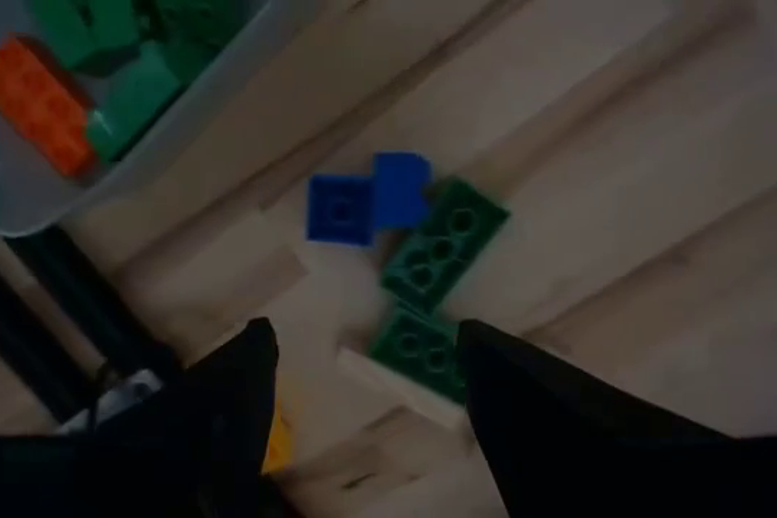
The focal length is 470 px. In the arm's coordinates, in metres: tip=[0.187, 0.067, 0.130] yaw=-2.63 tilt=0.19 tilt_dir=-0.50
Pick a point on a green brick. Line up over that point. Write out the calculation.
Green brick: at (436, 253)
Where the gripper would land: (376, 250)
Gap right in the image ≈ 0.028 m
Gap up in the image ≈ 0.003 m
Image right, in the arm's axes = (cos(yaw), sin(yaw)) = (cos(-2.63), sin(-2.63)) = (-0.872, -0.490)
Image up, in the arm's axes = (-sin(yaw), cos(yaw)) = (0.490, -0.872)
Move = gap right × image right + gap up × image up = 0.028 × (-0.872, -0.490) + 0.003 × (0.490, -0.872) = (-0.023, -0.016) m
Target = tip + move = (0.187, 0.067) + (-0.023, -0.016) = (0.164, 0.051) m
Distance to move = √((-0.023)² + (-0.016)²) = 0.028 m
Lined up before moving (within 0.02 m)? 0.028 ≥ 0.02, so no
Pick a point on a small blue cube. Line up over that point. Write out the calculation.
Small blue cube: at (341, 194)
Where the gripper would land: (376, 250)
Gap right in the image ≈ -0.016 m
Gap up in the image ≈ 0.030 m
Image right, in the arm's axes = (cos(yaw), sin(yaw)) = (cos(-2.63), sin(-2.63)) = (-0.872, -0.490)
Image up, in the arm's axes = (-sin(yaw), cos(yaw)) = (0.490, -0.872)
Move = gap right × image right + gap up × image up = -0.016 × (-0.872, -0.490) + 0.030 × (0.490, -0.872) = (0.029, -0.018) m
Target = tip + move = (0.187, 0.067) + (0.029, -0.018) = (0.216, 0.049) m
Distance to move = √(0.029² + (-0.018)²) = 0.034 m
Lined up before moving (within 0.02 m)? 0.034 ≥ 0.02, so no
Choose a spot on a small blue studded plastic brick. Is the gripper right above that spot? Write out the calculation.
Small blue studded plastic brick: at (402, 170)
Where the gripper would land: (376, 250)
Gap right in the image ≈ 0.010 m
Gap up in the image ≈ 0.041 m
Image right, in the arm's axes = (cos(yaw), sin(yaw)) = (cos(-2.63), sin(-2.63)) = (-0.872, -0.490)
Image up, in the arm's axes = (-sin(yaw), cos(yaw)) = (0.490, -0.872)
Move = gap right × image right + gap up × image up = 0.010 × (-0.872, -0.490) + 0.041 × (0.490, -0.872) = (0.011, -0.041) m
Target = tip + move = (0.187, 0.067) + (0.011, -0.041) = (0.198, 0.026) m
Distance to move = √(0.011² + (-0.041)²) = 0.042 m
Lined up (within 0.02 m)? 0.042 ≥ 0.02, so no
